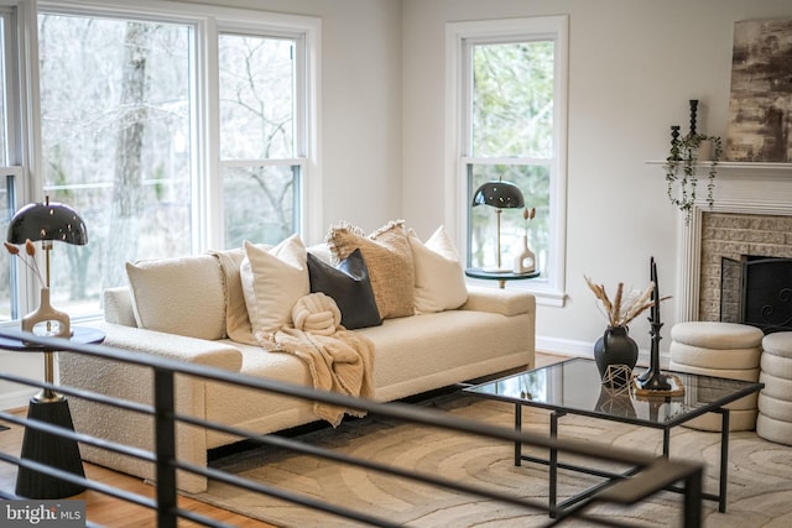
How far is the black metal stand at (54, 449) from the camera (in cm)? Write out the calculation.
Endpoints: (50, 401), (50, 499)
Real size ≈ 36.9 cm
Size in the image = 499 − 401 = 98 px
Focal length ≈ 1080 px
Distance = focal length × real size / size in the image = 1080 × 36.9 / 98 = 406.7 cm
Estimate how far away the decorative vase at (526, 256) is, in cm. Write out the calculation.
Endpoints: (525, 235), (525, 273)
Real size ≈ 23.3 cm
Size in the image = 273 − 235 = 38 px
Distance = focal length × real size / size in the image = 1080 × 23.3 / 38 = 662.2 cm
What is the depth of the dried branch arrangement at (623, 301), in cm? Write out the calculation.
Endpoints: (587, 286), (655, 286)
Real size ≈ 28.3 cm
Size in the image = 655 − 587 = 68 px
Distance = focal length × real size / size in the image = 1080 × 28.3 / 68 = 449.5 cm
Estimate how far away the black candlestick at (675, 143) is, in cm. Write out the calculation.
Endpoints: (675, 125), (675, 160)
Real size ≈ 20.1 cm
Size in the image = 160 − 125 = 35 px
Distance = focal length × real size / size in the image = 1080 × 20.1 / 35 = 620.2 cm
